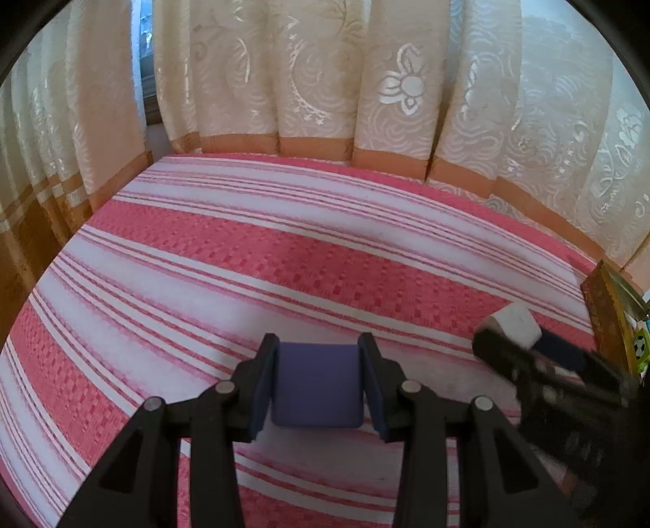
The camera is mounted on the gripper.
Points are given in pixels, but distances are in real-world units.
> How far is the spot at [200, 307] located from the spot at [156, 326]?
Approximately 3.4cm
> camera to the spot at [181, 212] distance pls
Approximately 21.2cm
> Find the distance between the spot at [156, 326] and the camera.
Approximately 13.5cm
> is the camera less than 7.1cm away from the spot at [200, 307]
No
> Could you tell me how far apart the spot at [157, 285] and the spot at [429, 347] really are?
Approximately 19.1cm
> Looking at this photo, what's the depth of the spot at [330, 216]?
Approximately 21.4cm
